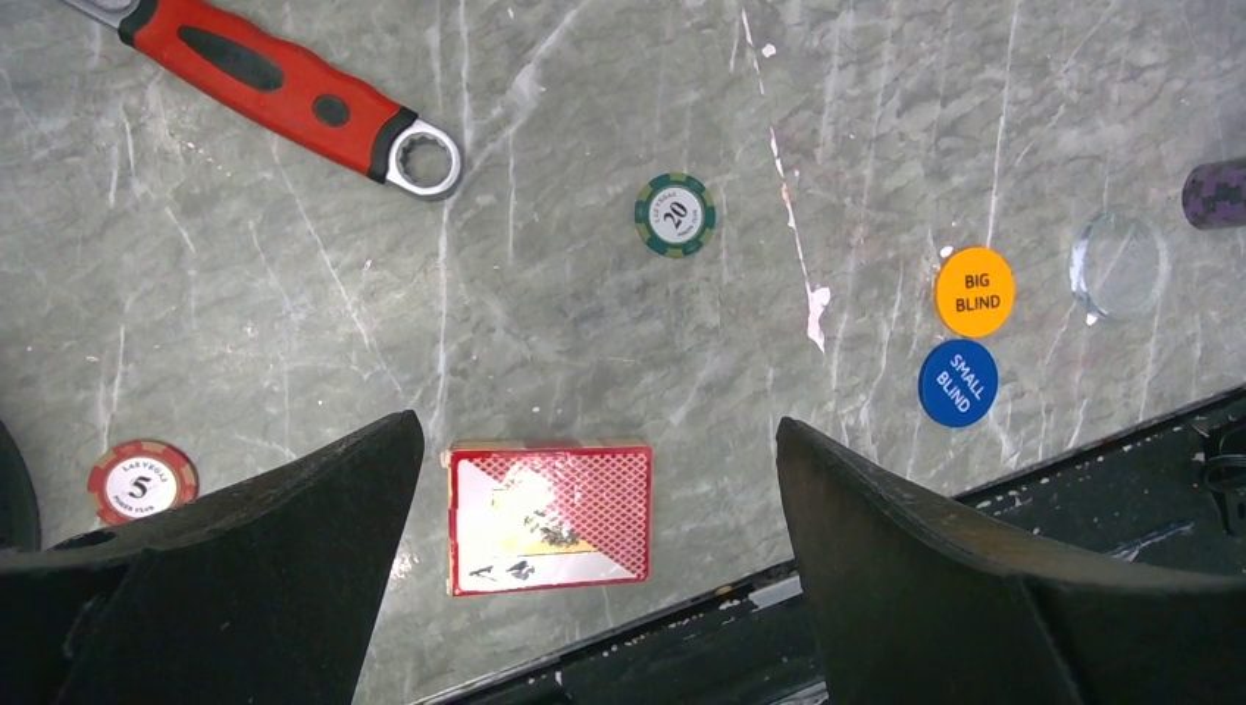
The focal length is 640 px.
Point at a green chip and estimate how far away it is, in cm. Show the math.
Location: (676, 216)
Edges: (648, 184), (702, 246)
Size in pixels = √((702 − 648)² + (246 − 184)²) = 82 px
Real size ≈ 4.0 cm
Depth = focal length × real size ÷ size in pixels = 640 × 4.0 ÷ 82 = 31.2 cm
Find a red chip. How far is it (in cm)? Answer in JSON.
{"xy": [144, 481], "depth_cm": 26.4}
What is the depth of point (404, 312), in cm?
28.3
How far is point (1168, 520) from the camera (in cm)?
38.7
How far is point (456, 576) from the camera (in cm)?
27.6
